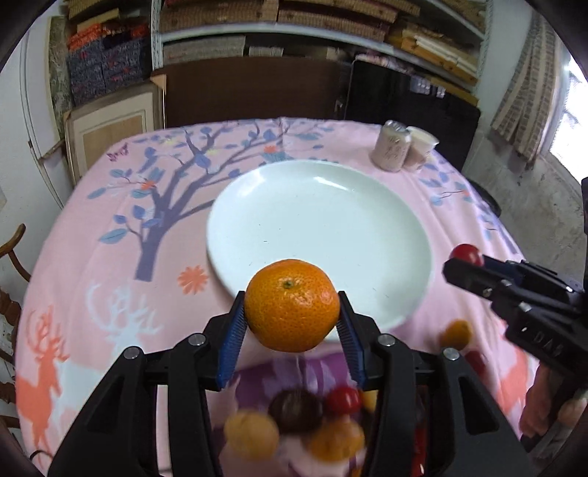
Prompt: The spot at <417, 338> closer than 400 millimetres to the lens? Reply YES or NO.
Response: YES

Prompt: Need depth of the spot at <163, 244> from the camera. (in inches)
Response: Looks like 9.4 inches.

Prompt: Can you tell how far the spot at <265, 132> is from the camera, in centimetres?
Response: 44.1 centimetres.

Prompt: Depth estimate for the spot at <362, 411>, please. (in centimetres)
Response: Close to 14.6 centimetres.

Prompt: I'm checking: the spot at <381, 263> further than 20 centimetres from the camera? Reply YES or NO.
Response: YES

